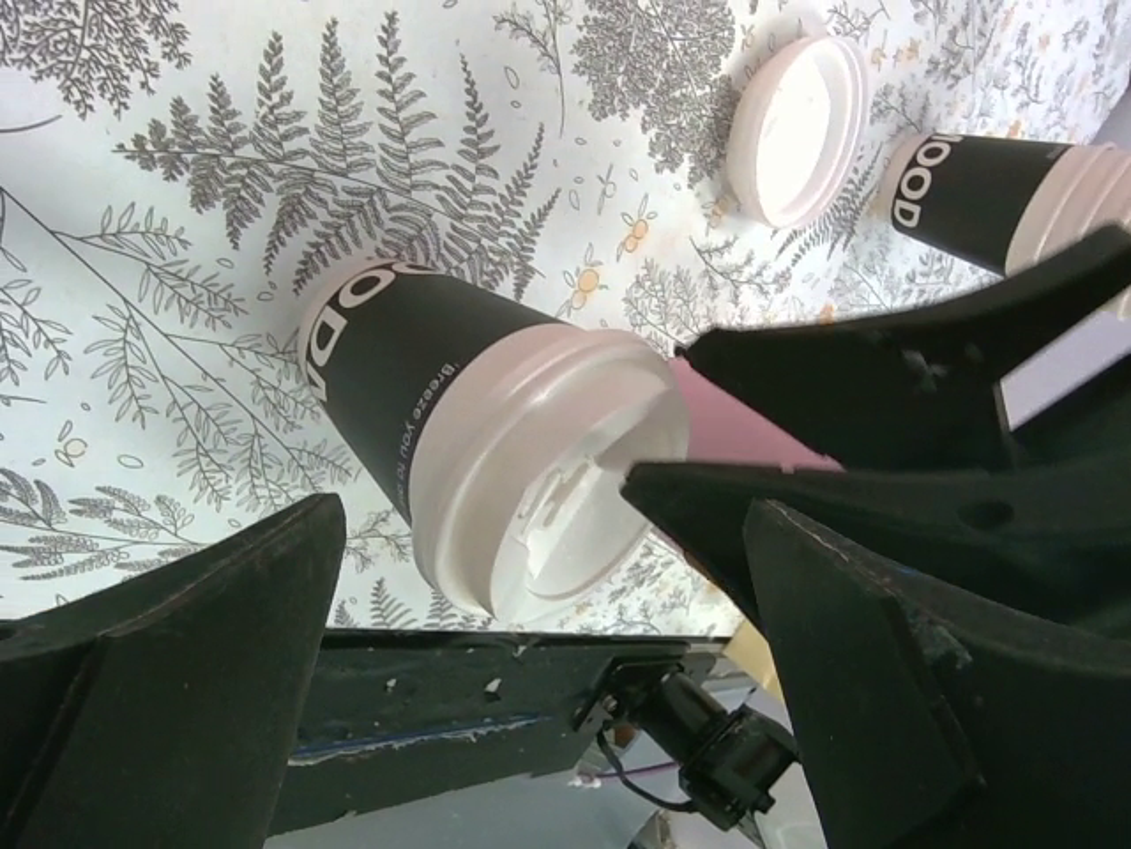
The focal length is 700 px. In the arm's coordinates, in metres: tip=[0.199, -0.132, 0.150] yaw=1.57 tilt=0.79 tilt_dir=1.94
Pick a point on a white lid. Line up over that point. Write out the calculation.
White lid: at (523, 520)
Spot straight below the gripper: (480, 466)
Gap right in the picture ≈ 0.004 m
Gap up in the picture ≈ -0.013 m
Picture right, in the arm's axes = (cos(yaw), sin(yaw)) = (cos(1.57), sin(1.57)) = (0.001, 1.000)
Picture up, in the arm's axes = (-sin(yaw), cos(yaw)) = (-1.000, 0.001)
Move = gap right · picture right + gap up · picture up = 0.004 · (0.001, 1.000) + (-0.013) · (-1.000, 0.001) = (0.013, 0.004) m
Target = tip + move = (0.199, -0.132) + (0.013, 0.004) = (0.212, -0.128) m
Distance to move = √(0.013² + 0.004²) = 0.014 m
Already lined up (within 0.02 m)? 0.014 < 0.02, so yes
